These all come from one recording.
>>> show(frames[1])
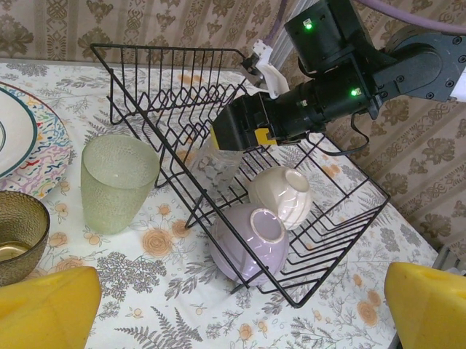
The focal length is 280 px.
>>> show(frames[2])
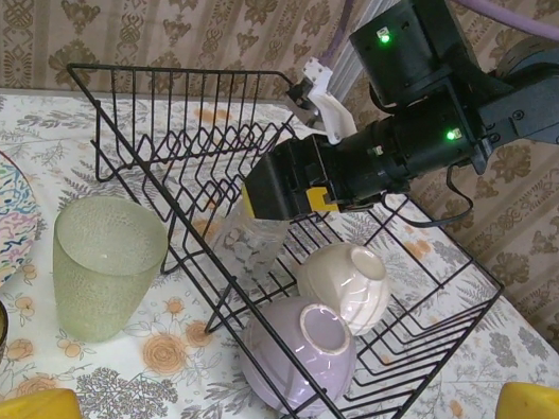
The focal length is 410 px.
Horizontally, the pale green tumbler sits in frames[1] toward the left.
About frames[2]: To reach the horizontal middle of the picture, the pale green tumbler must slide right.
